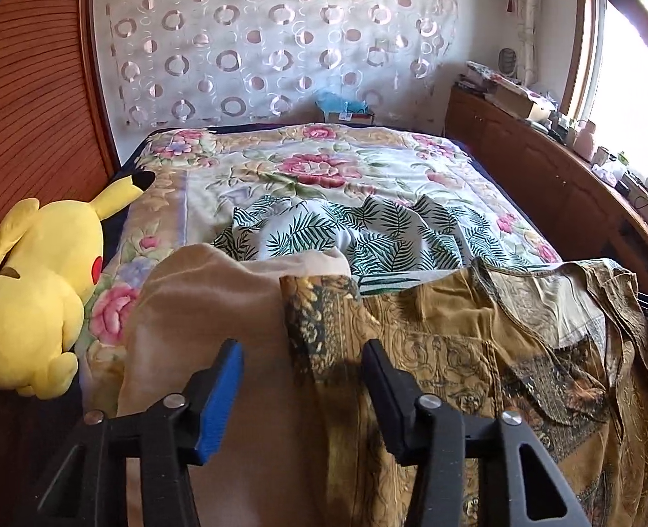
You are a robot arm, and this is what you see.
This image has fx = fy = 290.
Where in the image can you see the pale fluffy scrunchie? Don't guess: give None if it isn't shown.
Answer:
None
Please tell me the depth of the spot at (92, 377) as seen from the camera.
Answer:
approx. 30.6 cm
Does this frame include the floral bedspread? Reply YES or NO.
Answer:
YES
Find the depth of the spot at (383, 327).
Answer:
approx. 17.8 cm
